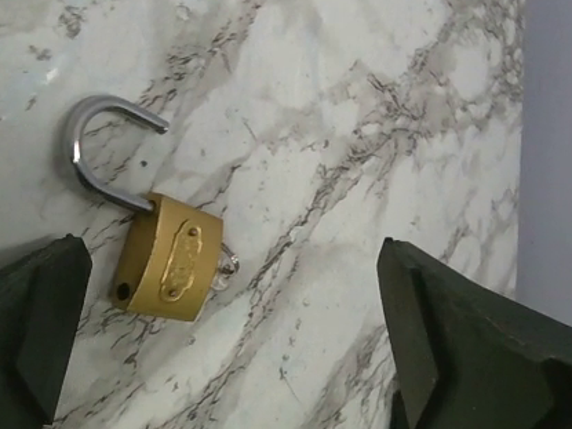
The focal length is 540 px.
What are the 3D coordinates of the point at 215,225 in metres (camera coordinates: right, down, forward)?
(-0.024, 0.004, 0.185)

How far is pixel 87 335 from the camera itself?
162mm

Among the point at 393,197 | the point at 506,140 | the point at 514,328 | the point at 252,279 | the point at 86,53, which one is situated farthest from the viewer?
the point at 506,140

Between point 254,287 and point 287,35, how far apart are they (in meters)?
0.105

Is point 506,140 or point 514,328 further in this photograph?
point 506,140

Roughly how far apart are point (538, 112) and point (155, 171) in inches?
18.84

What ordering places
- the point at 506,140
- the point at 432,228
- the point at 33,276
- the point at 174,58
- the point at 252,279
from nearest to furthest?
1. the point at 33,276
2. the point at 174,58
3. the point at 252,279
4. the point at 432,228
5. the point at 506,140

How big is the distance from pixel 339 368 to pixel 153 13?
0.700 ft

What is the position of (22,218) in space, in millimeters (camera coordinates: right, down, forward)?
(-70, 1, 139)

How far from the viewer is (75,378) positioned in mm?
161

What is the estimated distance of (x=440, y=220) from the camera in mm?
391

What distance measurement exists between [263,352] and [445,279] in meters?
0.141

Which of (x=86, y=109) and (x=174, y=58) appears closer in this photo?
(x=86, y=109)

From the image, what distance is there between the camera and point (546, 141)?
0.549 metres

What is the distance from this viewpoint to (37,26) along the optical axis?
0.437 feet

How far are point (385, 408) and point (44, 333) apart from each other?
28.7 centimetres

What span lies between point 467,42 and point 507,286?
301mm

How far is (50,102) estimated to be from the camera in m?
0.140

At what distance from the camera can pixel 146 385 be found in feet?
0.610

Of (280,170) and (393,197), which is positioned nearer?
(280,170)

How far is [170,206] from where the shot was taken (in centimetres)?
16.8

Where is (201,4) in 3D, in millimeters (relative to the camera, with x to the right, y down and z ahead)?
(-28, -71, 177)

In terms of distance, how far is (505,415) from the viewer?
7.9 cm
